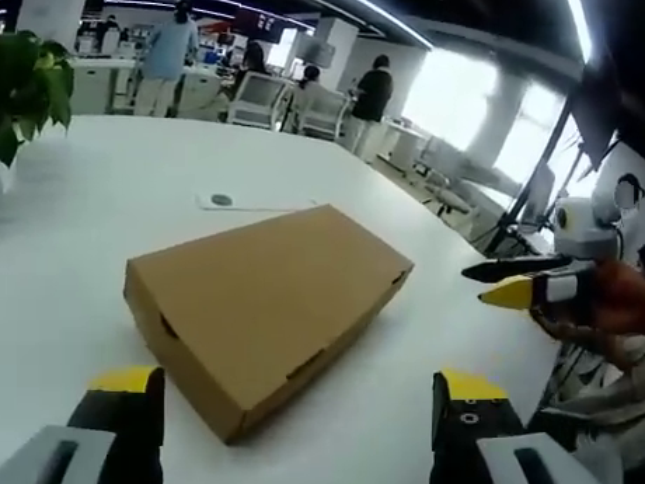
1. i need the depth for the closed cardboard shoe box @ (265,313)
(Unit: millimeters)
219 mm, roughly.
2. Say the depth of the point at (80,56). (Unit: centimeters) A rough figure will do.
That's 275 cm.
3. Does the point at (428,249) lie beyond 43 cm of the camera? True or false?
True.
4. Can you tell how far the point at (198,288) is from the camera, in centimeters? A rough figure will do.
Somewhere near 21 cm.
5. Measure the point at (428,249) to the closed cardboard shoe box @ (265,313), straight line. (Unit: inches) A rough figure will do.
That's roughly 21 in.
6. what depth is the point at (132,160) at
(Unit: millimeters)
Close to 520 mm.
